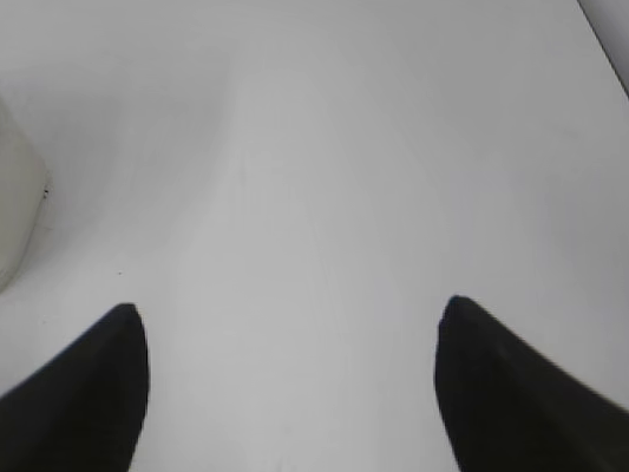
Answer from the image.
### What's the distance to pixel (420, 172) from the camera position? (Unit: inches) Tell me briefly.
The estimated depth of pixel (420, 172) from the camera is 17.6in.

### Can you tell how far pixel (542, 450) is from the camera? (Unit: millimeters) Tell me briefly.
Pixel (542, 450) appears at a camera distance of 78mm.

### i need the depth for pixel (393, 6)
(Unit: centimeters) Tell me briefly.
The depth of pixel (393, 6) is 56.6cm.

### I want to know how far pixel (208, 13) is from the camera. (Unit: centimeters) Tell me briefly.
Measured from the camera, pixel (208, 13) is 55.2cm away.

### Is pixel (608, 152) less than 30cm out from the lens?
No.

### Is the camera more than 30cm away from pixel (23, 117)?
Yes.

